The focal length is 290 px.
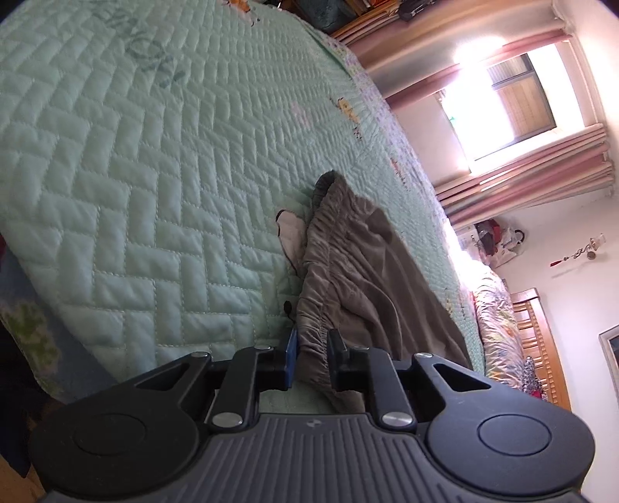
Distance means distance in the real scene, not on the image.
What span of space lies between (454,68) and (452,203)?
1.242m

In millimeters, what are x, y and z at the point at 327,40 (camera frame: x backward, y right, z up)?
(-834, 54, 851)

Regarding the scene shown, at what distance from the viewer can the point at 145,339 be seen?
0.105 metres

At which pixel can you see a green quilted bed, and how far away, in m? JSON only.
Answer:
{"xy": [154, 174], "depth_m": 0.131}

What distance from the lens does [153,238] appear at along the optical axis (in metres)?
0.122

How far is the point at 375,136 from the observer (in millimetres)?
702

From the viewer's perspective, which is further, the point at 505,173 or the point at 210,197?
the point at 505,173

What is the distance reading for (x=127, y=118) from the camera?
0.120 meters

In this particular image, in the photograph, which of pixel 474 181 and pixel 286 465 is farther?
pixel 474 181

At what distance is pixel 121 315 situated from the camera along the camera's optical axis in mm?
98

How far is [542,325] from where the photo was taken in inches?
61.87

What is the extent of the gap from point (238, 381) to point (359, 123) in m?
0.624

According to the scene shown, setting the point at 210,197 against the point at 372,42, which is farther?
the point at 372,42

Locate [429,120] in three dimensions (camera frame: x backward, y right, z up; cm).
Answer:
(-212.4, 100.9, 126.7)

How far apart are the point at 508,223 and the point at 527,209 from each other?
10.48 inches

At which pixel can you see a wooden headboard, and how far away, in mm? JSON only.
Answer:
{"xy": [542, 340], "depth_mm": 1497}

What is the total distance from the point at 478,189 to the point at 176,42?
2.713 meters

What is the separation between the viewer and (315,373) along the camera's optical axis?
0.511ft

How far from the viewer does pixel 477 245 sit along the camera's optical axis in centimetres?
231.1
